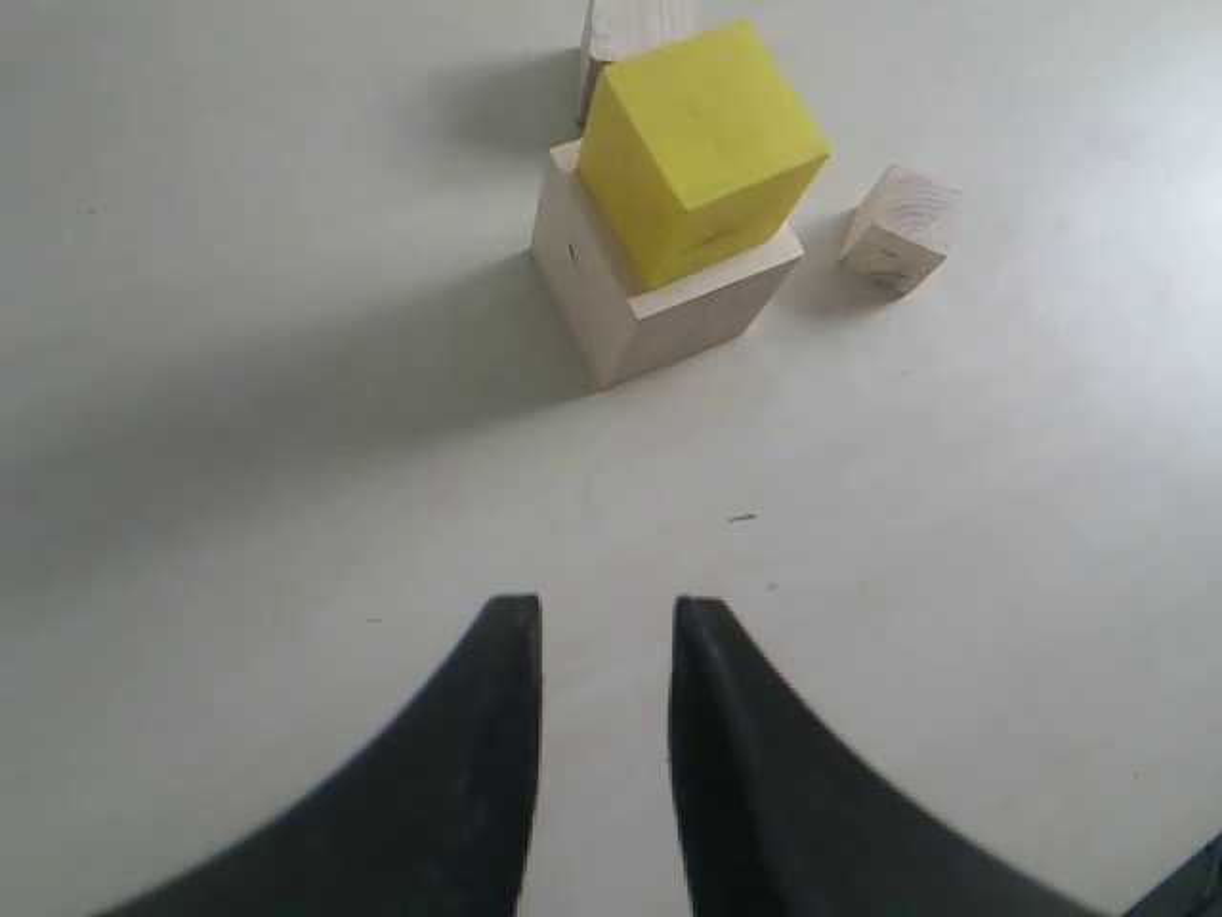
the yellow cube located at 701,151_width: 8.1 centimeters
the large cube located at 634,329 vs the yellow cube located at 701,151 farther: the large cube
